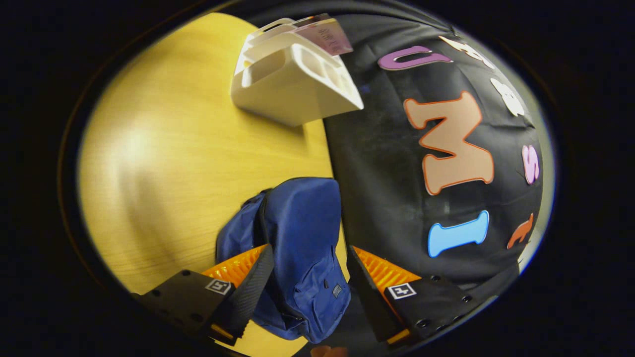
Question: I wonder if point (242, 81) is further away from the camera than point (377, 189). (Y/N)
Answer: N.

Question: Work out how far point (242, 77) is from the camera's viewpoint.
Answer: 192 mm.

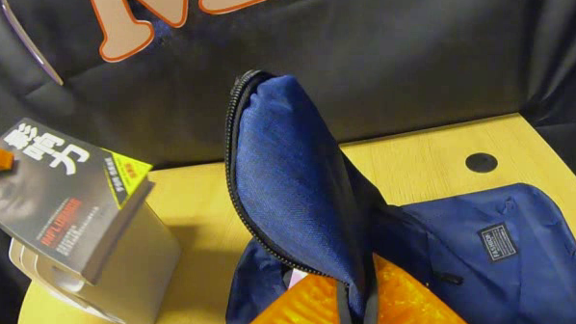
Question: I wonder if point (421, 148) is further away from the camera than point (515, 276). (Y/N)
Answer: Y.

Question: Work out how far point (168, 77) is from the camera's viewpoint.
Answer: 545 mm.

